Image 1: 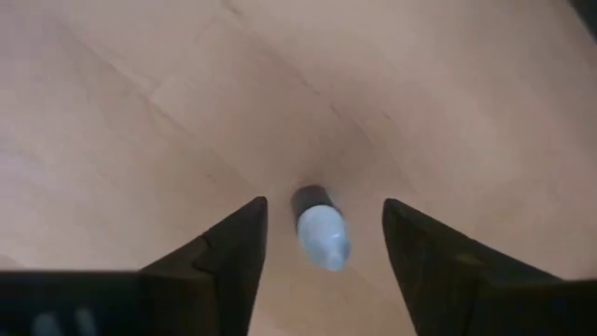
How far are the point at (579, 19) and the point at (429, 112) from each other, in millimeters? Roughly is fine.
70 mm
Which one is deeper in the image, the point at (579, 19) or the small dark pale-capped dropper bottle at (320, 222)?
The point at (579, 19)
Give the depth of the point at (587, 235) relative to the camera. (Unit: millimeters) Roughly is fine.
148 mm
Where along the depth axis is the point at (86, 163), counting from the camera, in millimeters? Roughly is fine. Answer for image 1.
121 mm
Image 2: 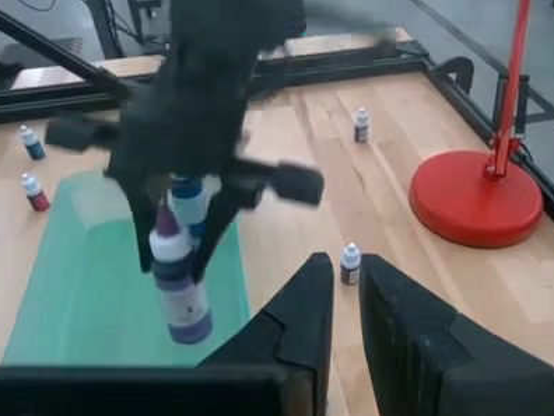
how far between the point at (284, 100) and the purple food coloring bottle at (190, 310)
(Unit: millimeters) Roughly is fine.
472 mm
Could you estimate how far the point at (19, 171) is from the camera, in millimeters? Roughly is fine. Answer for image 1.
120 mm
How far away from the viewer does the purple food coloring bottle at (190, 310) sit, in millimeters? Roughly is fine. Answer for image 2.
342 mm
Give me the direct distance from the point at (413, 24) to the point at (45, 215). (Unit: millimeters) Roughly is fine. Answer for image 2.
3297 mm
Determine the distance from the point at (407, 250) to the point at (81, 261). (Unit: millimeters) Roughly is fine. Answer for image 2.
349 mm
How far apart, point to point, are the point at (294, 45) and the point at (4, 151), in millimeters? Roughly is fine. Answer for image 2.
515 mm
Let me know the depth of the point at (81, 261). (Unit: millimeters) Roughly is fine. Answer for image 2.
499 mm
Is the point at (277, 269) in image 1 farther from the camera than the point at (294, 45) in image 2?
No
